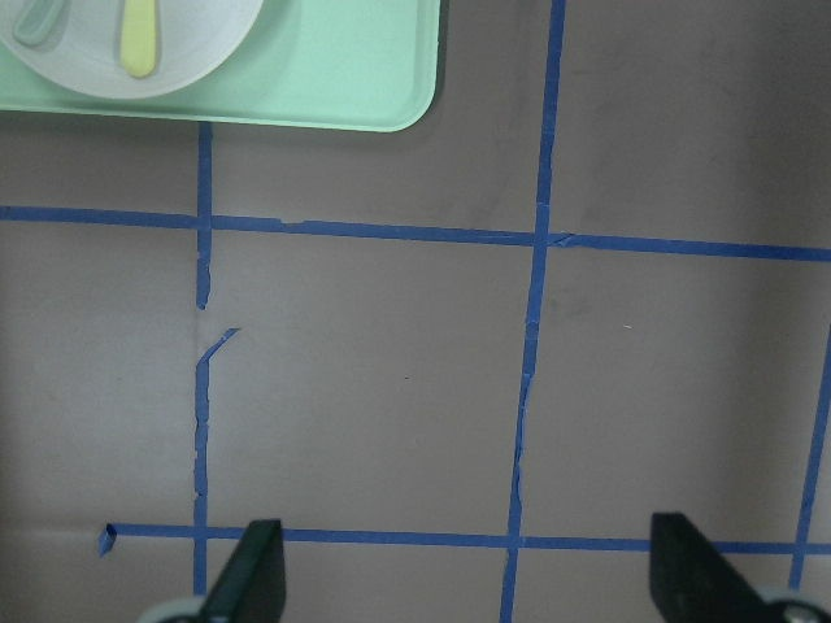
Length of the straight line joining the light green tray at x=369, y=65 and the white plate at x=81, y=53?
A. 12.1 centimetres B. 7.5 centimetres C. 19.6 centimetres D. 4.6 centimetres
C. 19.6 centimetres
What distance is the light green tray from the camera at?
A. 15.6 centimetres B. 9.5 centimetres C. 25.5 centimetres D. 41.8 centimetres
D. 41.8 centimetres
